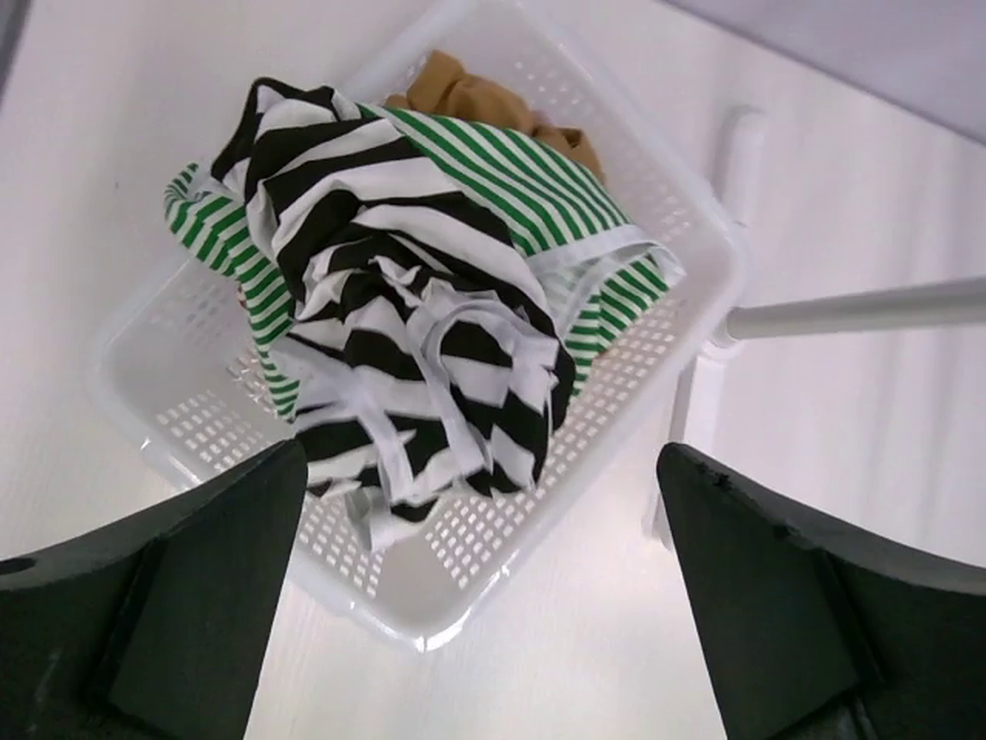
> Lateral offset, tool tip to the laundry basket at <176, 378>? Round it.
8 inches left.
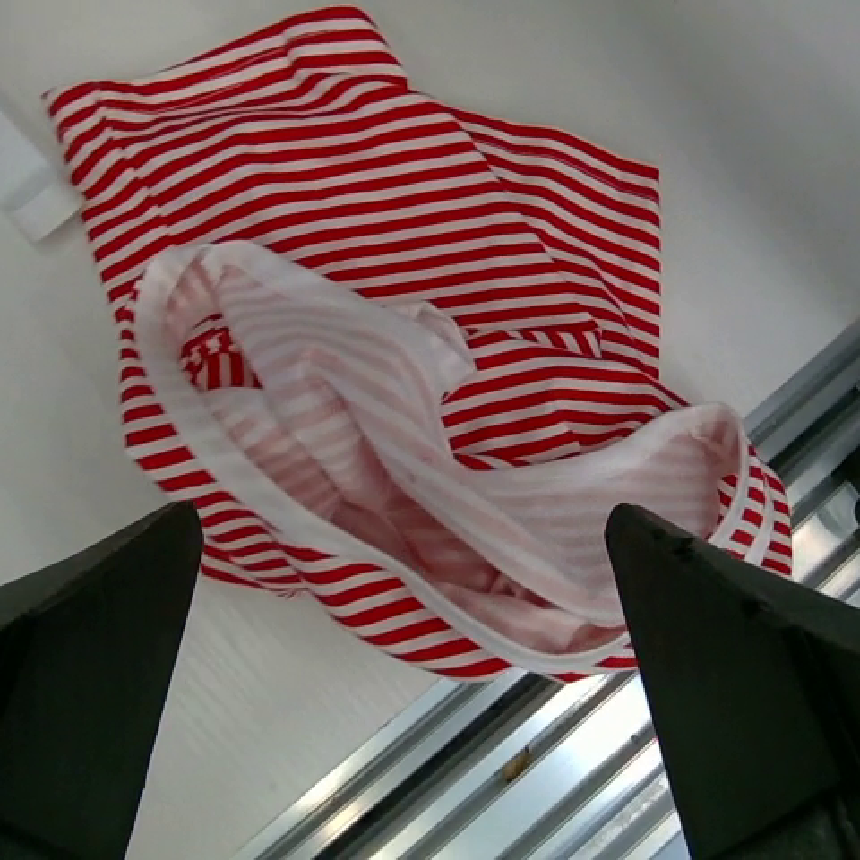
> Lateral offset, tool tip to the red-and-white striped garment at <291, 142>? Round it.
2 inches left.
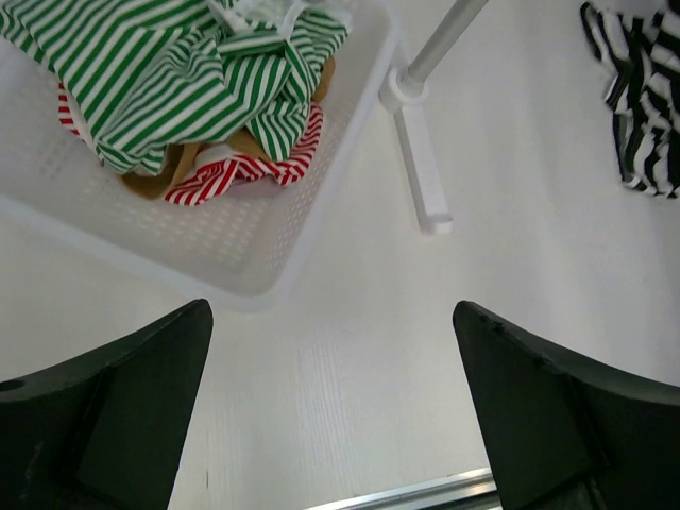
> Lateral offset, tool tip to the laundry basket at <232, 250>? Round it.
4 inches left.
